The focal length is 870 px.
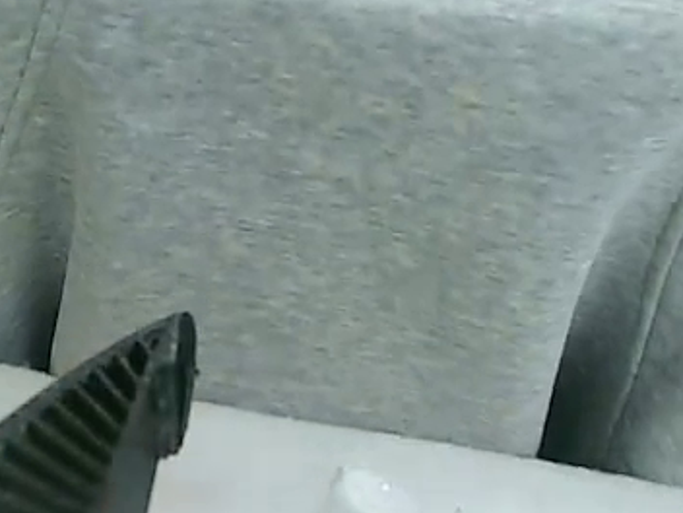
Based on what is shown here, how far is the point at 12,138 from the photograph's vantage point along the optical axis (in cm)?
29.3

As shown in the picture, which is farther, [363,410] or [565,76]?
[363,410]

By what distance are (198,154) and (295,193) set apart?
3.3 cm

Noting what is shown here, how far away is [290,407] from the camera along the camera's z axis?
34.8 centimetres

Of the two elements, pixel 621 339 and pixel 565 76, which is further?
pixel 621 339

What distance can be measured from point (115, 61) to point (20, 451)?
0.181 m

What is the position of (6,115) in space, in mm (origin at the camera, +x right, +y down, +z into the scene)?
(-113, -47, 284)

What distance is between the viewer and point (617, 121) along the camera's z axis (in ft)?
0.817

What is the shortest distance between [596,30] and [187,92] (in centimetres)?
11.5

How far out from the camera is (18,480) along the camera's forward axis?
92 mm

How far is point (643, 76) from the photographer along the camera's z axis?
0.240 meters

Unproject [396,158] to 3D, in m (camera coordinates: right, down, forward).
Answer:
(0.016, -0.029, 0.262)

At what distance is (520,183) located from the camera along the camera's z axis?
0.868 ft

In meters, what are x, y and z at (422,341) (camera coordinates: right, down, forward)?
(0.028, 0.030, 0.318)

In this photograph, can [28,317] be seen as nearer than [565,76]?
No

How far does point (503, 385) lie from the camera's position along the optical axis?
32.6 cm

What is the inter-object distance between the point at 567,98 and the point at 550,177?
0.028m

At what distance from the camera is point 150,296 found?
315 mm

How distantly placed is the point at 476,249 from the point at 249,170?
0.077 meters

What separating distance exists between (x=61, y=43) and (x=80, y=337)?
0.414 ft

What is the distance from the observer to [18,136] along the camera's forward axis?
0.292 metres
